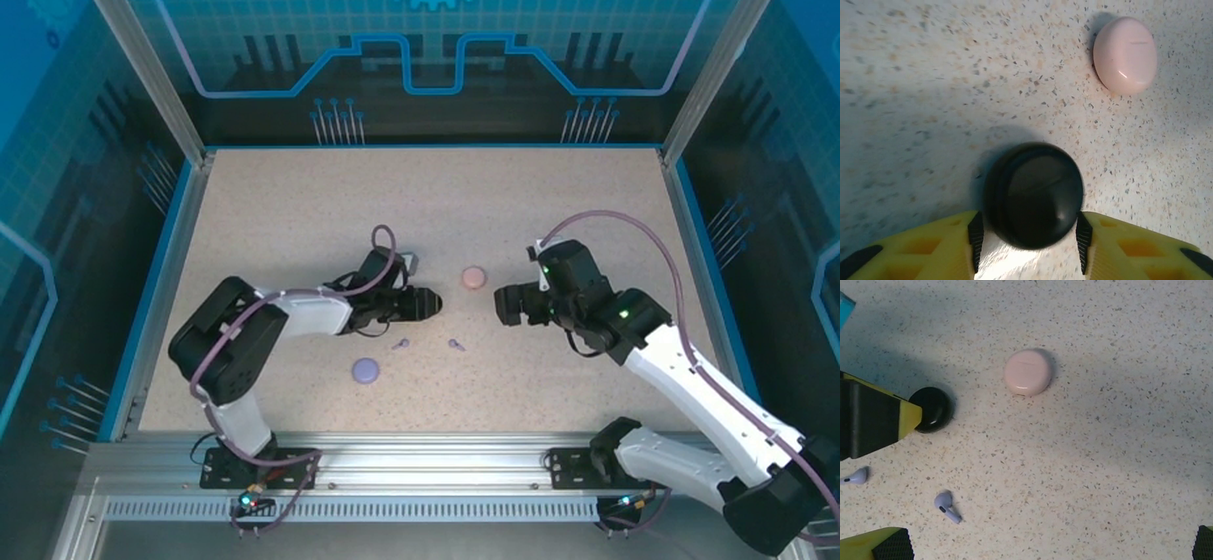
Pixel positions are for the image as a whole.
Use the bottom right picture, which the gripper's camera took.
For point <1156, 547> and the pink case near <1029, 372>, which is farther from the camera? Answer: pink case near <1029, 372>
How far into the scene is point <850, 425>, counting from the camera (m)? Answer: 0.226
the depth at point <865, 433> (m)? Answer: 0.232
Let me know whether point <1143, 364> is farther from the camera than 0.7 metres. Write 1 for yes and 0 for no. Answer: 0
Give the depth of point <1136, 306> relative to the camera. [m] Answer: 0.318
